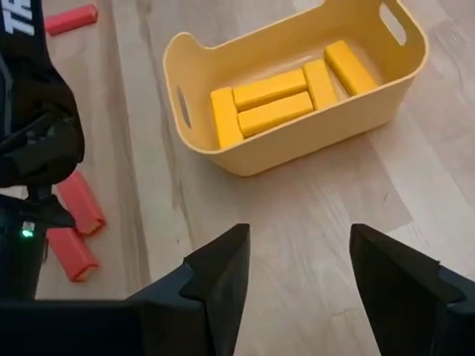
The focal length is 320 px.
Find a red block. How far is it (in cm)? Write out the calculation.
Pixel: (76, 258)
Edge pixels: (59, 259), (85, 244)
Apparent span = sqrt((85 - 59)^2 + (259 - 244)^2) = 30 px
True span ≈ 2.7 cm
Depth = focal length * true span / apparent span = 320 * 2.7 / 30 = 28.8 cm
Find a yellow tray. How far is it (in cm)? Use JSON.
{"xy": [285, 44], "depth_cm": 33.2}
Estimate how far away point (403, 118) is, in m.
0.300
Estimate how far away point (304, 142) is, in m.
0.269
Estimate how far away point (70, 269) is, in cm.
29.3
